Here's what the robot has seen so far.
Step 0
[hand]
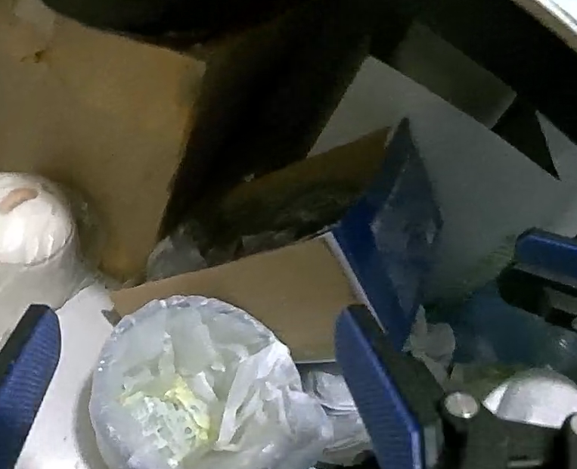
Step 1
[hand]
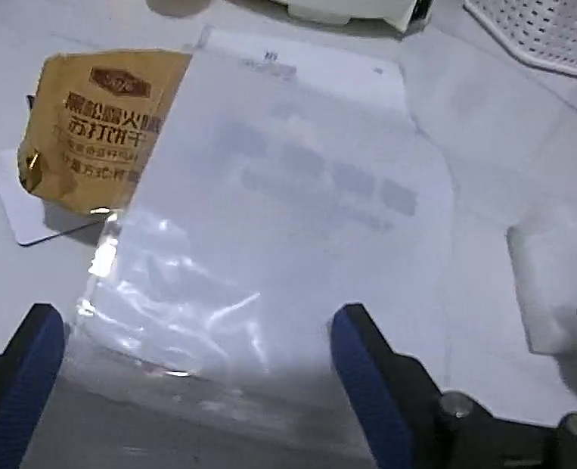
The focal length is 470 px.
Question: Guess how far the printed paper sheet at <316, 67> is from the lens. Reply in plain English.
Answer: Roughly 9.2 inches from the viewpoint.

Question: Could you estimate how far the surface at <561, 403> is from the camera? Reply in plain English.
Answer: The depth is 5.7 inches.

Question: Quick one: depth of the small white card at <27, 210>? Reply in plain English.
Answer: That's 5.6 inches.

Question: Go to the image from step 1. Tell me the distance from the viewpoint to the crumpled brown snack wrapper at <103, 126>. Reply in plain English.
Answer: Looks like 5.1 inches.

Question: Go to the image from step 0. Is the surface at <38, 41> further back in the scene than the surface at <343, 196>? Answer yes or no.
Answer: no

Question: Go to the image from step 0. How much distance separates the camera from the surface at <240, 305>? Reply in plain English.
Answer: Depth: 21.1 inches.

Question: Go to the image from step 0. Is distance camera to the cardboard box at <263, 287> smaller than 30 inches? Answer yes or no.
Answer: yes

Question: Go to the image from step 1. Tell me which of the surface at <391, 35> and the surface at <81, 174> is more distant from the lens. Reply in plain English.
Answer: The surface at <391, 35> is further away.

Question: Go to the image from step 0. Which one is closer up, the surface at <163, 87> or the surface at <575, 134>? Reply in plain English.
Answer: The surface at <575, 134> is nearer the lens.

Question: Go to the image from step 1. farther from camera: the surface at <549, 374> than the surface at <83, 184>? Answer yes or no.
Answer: yes

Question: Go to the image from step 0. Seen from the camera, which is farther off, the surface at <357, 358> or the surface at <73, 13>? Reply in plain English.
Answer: I'd go with the surface at <73, 13>.

